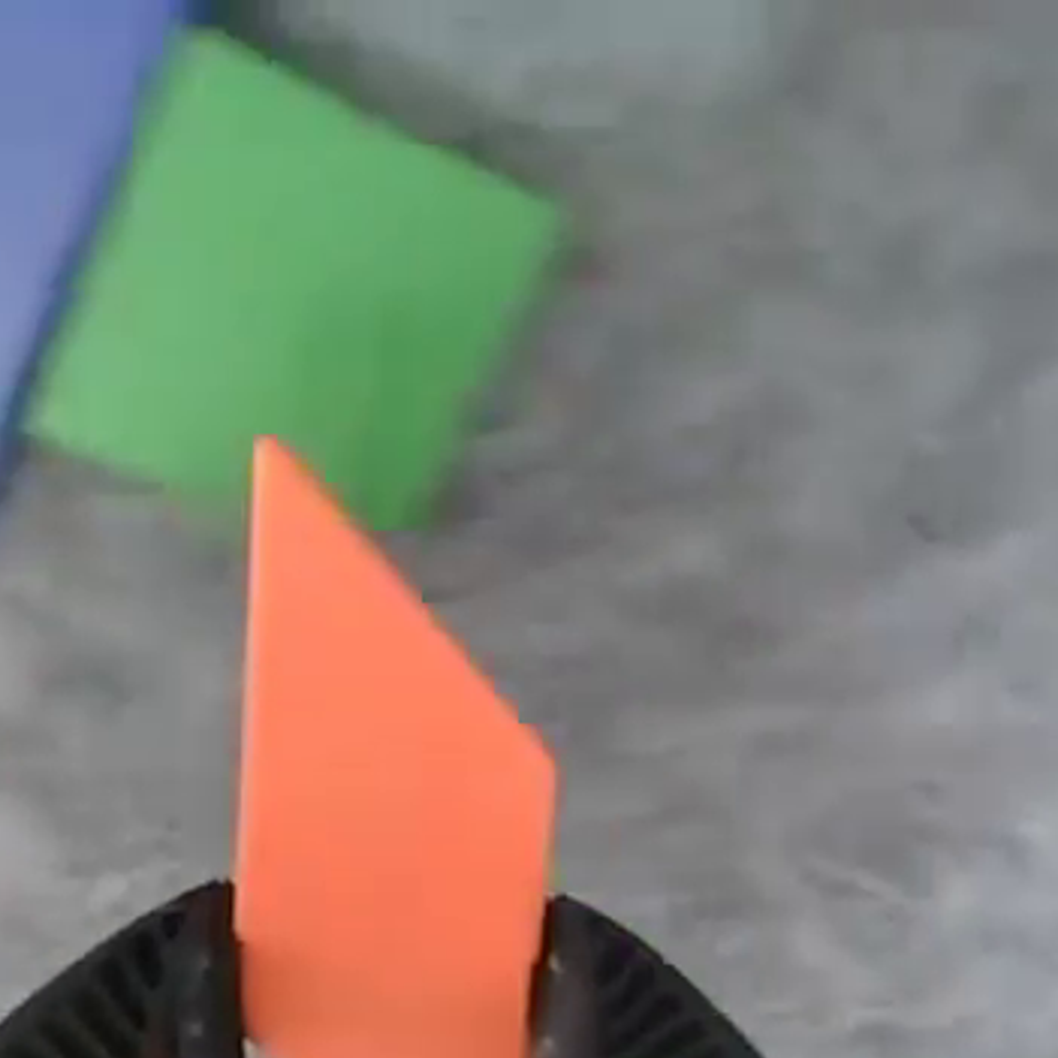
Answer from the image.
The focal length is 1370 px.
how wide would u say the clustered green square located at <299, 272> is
3.7 cm.
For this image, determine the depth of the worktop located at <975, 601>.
14.1 cm.
